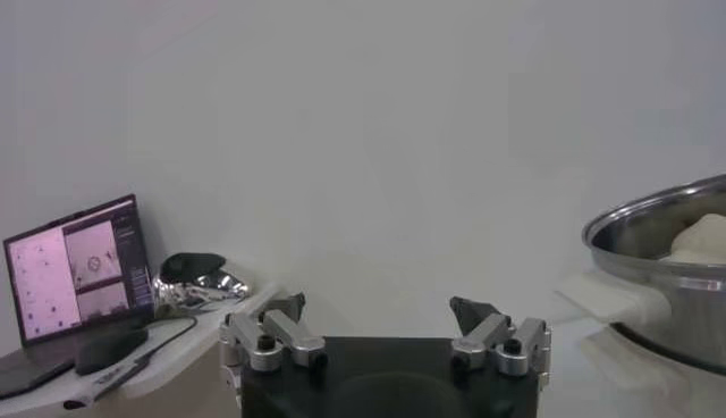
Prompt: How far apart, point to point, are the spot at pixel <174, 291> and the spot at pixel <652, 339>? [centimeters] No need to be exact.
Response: Best guess: 67 cm.

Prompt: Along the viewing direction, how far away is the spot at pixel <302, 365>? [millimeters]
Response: Roughly 152 mm from the viewpoint.

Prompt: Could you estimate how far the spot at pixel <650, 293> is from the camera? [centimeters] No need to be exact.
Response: Close to 26 cm.

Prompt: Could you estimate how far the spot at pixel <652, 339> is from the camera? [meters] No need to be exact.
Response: The depth is 0.27 m.

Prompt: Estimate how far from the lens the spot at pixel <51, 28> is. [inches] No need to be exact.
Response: I'd estimate 28 in.

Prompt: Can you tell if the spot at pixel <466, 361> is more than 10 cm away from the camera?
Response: Yes.

